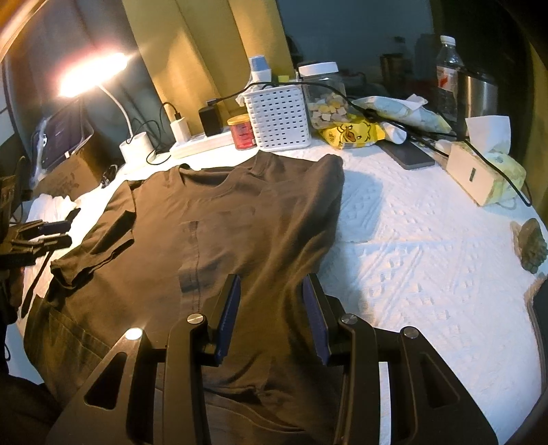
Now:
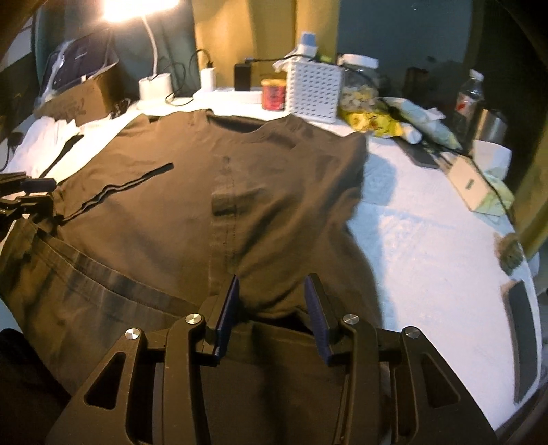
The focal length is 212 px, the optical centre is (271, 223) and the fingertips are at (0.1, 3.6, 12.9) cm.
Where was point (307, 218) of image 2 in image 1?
[268, 283]
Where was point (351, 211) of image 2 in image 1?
[318, 264]
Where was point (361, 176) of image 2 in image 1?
[336, 209]
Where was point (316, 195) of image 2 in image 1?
[277, 252]
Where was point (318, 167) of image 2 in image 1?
[282, 214]
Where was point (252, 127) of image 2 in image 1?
[221, 178]
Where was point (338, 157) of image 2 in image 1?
[303, 195]
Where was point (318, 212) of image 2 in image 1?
[277, 273]
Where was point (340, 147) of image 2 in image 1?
[305, 181]
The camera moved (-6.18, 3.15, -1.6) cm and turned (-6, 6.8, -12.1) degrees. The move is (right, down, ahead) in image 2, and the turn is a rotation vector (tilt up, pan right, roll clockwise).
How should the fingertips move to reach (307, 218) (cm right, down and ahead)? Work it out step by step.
Same point in image 1: (268, 283)
Lens distortion: small
Without the rotation = (268, 283) rotated by (6, -6.8, 12.1) degrees = (233, 256)
Parallax in x = 233 - 307 = -74 px
Pixels from centre = 233 - 271 = -38 px
Depth = (focal length * move right - pixels from centre * move ahead) / parallax = (212 * (-6.18) - (-38) * (-1.6)) / (-74) = (-1310.16 - 60.8) / (-74) = -1370.96 / (-74) = 18.5 cm
Right of the camera = (x - centre x) * depth / focal length = (307 - 271) * 18.5 / 212 = 3.1 cm
Down from the camera = (y - centre y) * depth / focal length = (218 - 223) * 18.5 / 212 = -0.4 cm
Offset = (right, down, depth) - fingertips = (3.1, -0.4, 18.5) - (0.1, 3.6, 12.9) = (3.0, -4.0, 5.6) cm
Between the fingers? no
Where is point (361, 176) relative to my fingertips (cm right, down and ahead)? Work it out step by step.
Same point in image 1: (336, 209)
Lens distortion: too large to triangulate
Estimated depth: about 22.2 cm
Right of the camera: about 10.3 cm
Down from the camera: about -5.4 cm
Offset = (right, down, depth) - fingertips = (10.3, -5.4, 22.2) - (0.1, 3.6, 12.9) = (10.2, -9.0, 9.3) cm
Between the fingers? no
